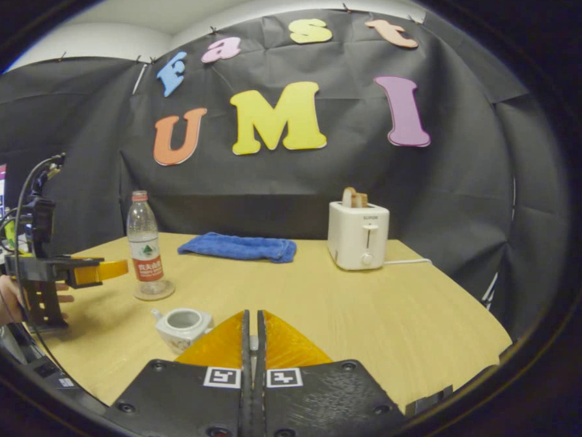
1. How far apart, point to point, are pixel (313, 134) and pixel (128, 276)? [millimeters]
Around 739 mm
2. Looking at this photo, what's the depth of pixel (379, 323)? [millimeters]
Around 260 mm
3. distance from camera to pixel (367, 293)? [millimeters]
Around 363 mm
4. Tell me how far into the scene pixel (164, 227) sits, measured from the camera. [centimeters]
Around 84.8 cm
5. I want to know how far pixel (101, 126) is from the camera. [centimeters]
Around 67.8 cm
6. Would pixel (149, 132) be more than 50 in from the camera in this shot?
No
